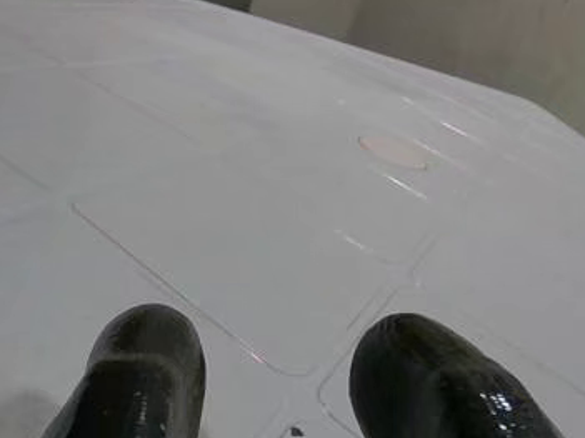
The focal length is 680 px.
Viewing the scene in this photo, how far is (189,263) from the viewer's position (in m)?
0.232

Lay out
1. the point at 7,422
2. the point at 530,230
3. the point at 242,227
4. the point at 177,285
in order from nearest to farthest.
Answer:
the point at 7,422
the point at 177,285
the point at 242,227
the point at 530,230

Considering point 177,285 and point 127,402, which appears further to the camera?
point 177,285

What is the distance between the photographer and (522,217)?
16.87 inches

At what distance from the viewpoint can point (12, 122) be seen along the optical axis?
28.7 cm

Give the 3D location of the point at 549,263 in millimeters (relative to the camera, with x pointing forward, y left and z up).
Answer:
(369, -135, -24)

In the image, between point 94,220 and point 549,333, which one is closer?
point 94,220

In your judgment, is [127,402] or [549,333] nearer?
[127,402]

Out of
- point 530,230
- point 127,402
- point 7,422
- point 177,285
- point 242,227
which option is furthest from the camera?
point 530,230

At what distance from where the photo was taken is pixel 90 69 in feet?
1.296

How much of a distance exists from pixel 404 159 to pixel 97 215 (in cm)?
25.9

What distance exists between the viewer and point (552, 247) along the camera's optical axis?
0.398 metres

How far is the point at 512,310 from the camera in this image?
300 mm

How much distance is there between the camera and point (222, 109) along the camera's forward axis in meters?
0.414

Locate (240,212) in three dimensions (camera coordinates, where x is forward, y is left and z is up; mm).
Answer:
(287, 22, 3)

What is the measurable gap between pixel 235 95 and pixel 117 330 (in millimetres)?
372

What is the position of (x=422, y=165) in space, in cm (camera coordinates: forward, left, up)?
(45.7, -8.5, 3.4)

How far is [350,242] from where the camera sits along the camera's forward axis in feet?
0.986

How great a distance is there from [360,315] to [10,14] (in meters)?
0.331

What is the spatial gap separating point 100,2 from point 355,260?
0.389 m

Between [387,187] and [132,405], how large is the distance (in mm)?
332

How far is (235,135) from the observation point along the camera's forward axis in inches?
14.84

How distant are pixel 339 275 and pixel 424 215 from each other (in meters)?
0.115
